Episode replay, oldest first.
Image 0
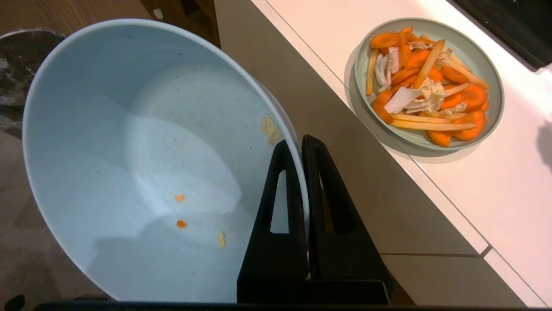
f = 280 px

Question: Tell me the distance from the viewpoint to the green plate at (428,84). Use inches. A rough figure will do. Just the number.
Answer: 13

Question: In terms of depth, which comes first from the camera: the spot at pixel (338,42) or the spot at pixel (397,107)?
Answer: spot at pixel (397,107)

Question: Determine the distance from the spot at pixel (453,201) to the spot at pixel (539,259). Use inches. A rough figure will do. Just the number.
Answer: 4

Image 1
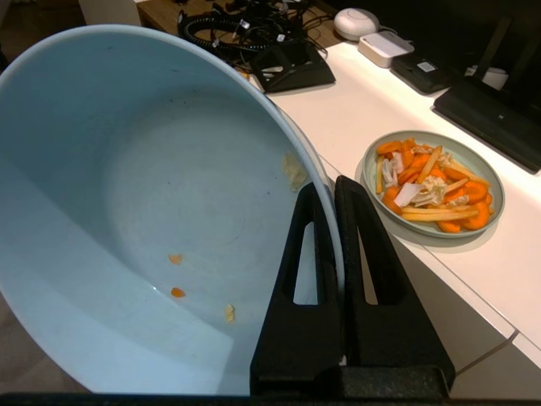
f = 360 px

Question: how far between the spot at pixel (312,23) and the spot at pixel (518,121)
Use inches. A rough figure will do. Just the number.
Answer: 19

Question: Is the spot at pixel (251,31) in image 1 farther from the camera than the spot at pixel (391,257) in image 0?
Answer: yes

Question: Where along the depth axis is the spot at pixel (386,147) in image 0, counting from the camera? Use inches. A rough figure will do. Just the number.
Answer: 14

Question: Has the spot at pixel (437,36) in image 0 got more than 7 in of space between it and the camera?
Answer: yes

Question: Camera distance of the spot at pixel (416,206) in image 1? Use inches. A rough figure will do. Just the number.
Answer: 18

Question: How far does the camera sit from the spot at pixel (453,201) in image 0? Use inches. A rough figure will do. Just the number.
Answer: 13

